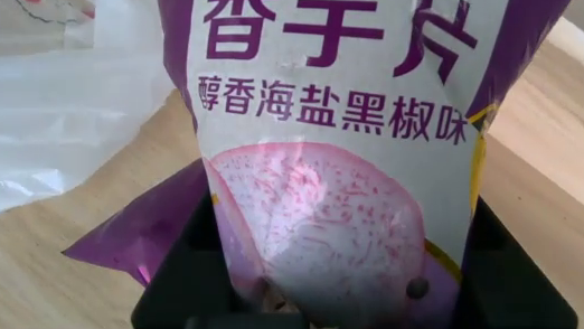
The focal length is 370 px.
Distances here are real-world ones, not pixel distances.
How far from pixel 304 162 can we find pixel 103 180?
216mm

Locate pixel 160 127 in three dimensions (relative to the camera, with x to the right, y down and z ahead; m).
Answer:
(-0.099, -0.028, 0.280)

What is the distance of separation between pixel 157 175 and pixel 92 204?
0.043m

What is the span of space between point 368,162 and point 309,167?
1.1 cm

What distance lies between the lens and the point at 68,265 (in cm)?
21.2

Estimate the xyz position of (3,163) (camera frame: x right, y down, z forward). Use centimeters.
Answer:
(-16.7, 0.0, 21.7)

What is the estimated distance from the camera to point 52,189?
0.228 m

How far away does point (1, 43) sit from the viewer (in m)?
0.193

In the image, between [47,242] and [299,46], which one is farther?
[47,242]

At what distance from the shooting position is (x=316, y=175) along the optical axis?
2.67 inches

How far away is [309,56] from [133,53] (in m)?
0.223

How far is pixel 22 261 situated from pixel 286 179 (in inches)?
8.13

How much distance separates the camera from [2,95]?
0.668 ft

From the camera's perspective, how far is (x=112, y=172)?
248mm

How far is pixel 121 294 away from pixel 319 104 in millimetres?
198

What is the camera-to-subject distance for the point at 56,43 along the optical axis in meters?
0.208

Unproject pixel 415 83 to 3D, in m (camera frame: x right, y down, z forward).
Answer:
(0.022, -0.014, 0.064)

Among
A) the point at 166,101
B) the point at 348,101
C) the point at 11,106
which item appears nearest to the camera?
the point at 348,101

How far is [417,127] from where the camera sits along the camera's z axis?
2.56 inches

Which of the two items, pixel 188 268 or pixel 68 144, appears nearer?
pixel 188 268

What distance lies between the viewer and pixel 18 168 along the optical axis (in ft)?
0.730

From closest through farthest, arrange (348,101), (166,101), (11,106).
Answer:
(348,101) → (11,106) → (166,101)

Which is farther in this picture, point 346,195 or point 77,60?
point 77,60
